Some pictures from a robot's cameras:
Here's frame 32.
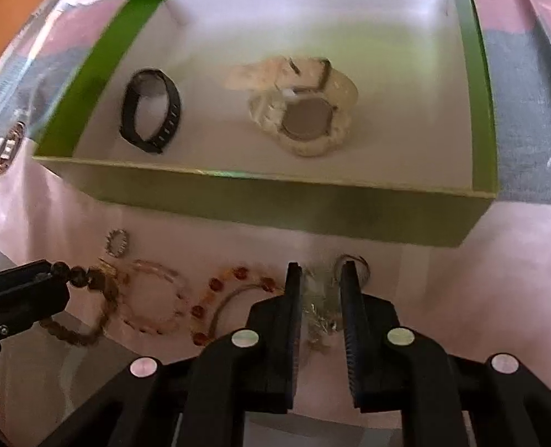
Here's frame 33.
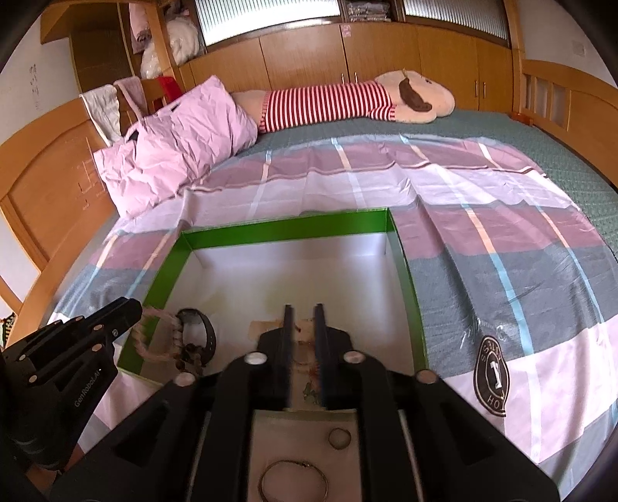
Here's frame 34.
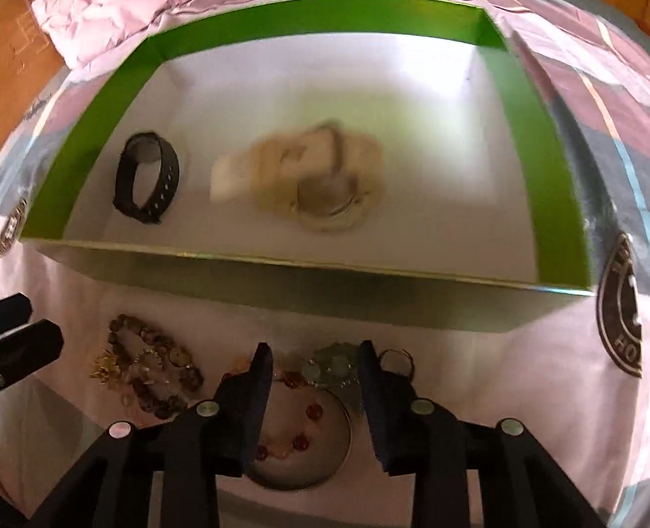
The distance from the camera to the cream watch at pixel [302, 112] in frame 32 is 20.4 cm.
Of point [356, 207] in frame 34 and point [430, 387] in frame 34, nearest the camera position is point [430, 387] in frame 34.
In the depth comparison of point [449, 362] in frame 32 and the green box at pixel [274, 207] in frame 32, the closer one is point [449, 362] in frame 32.
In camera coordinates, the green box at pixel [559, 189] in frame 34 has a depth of 8.8 cm.
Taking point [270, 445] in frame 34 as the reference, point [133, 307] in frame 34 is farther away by 3.6 cm.
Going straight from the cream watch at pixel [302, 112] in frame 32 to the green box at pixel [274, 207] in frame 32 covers 7.5 cm.
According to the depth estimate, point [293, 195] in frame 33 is 45.4 cm from the camera.
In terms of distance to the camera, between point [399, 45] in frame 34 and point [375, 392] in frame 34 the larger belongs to point [399, 45] in frame 34.
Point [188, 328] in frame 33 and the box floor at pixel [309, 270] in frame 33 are 17.5 cm apart.
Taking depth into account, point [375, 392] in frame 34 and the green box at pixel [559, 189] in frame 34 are 10.0 cm apart.
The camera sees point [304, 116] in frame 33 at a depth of 83.3 cm.
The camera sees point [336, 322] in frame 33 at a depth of 24.6 cm.
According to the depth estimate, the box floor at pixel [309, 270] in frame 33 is 30.6 cm from the camera.
